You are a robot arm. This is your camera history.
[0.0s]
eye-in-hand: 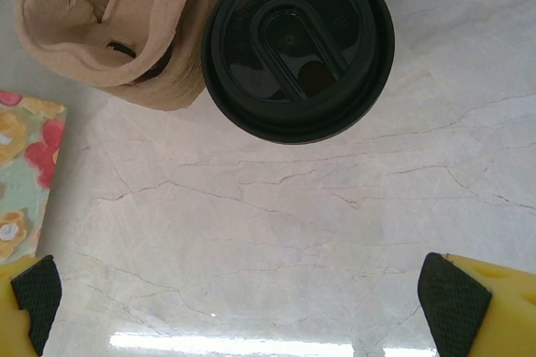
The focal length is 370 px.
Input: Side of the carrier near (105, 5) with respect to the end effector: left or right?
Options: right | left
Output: left
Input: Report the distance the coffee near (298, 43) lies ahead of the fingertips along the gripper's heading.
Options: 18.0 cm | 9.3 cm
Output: 9.3 cm
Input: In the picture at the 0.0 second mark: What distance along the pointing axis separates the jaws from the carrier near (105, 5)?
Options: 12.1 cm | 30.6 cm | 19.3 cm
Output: 19.3 cm
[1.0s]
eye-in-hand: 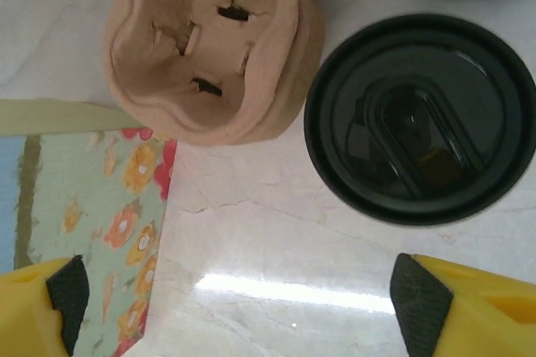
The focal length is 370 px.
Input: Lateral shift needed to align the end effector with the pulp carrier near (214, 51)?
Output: Left: 1.4 cm
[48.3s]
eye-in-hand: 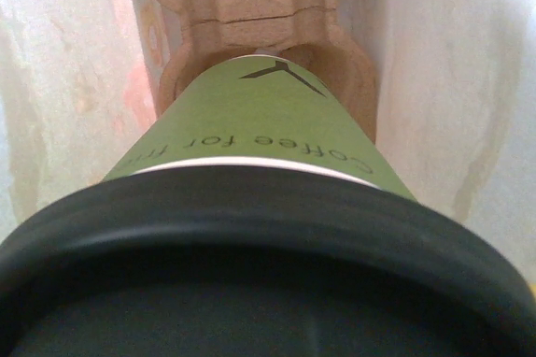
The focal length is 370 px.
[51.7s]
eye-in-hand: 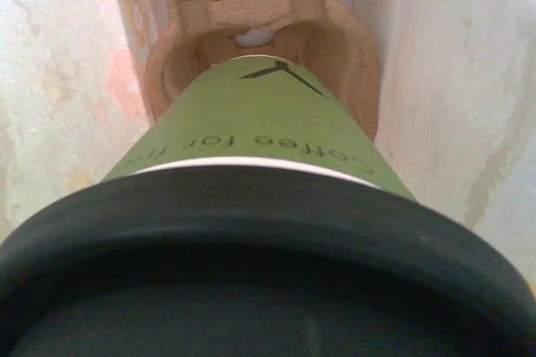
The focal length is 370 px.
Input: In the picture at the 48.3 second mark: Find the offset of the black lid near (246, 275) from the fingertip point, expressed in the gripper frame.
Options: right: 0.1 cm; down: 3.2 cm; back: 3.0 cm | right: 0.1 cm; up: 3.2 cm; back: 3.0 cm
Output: right: 0.1 cm; up: 3.2 cm; back: 3.0 cm
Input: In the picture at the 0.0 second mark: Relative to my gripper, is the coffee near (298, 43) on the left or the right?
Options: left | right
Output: right
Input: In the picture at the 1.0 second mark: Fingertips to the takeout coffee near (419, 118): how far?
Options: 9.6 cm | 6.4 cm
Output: 9.6 cm
